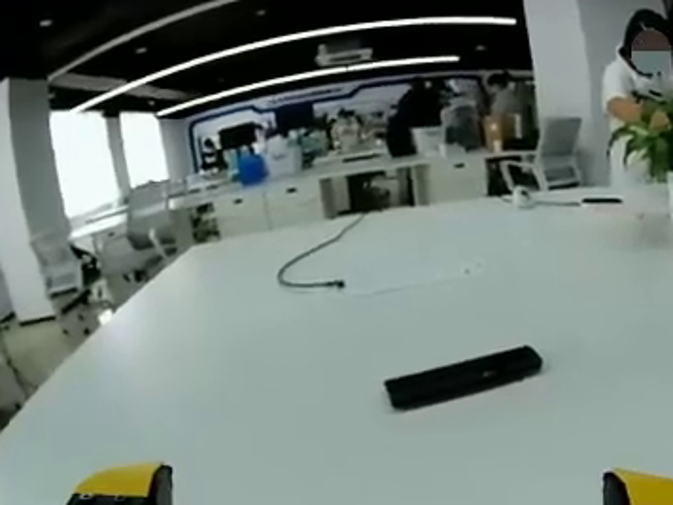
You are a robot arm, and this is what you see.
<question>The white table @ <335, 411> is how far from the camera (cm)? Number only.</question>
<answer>35</answer>
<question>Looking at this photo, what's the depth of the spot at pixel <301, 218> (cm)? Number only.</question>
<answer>286</answer>
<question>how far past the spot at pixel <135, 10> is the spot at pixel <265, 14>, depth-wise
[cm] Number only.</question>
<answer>100</answer>
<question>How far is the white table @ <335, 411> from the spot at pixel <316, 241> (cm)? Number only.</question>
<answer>66</answer>
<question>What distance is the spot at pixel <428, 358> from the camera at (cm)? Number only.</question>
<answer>41</answer>
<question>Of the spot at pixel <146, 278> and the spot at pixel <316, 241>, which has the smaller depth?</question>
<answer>spot at pixel <316, 241></answer>
